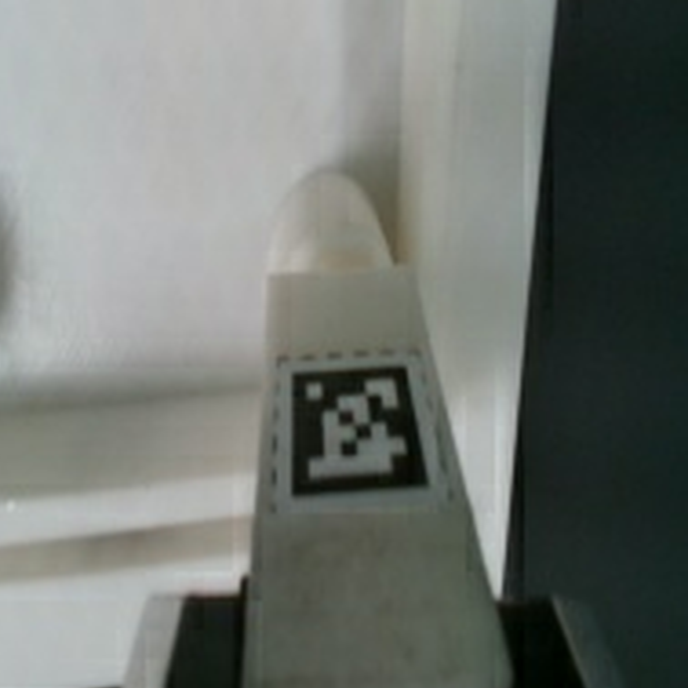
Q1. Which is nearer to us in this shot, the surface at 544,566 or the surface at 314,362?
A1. The surface at 314,362

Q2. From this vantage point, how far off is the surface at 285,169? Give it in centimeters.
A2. 14.8 cm

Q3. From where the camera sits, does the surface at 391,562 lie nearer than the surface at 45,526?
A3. Yes

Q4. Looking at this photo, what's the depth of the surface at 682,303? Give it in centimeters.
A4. 17.8 cm

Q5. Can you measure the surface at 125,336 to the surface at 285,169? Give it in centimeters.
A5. 5.0 cm

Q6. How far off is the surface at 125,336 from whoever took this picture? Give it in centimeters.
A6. 15.2 cm

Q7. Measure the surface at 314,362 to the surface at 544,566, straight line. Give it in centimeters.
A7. 13.1 cm

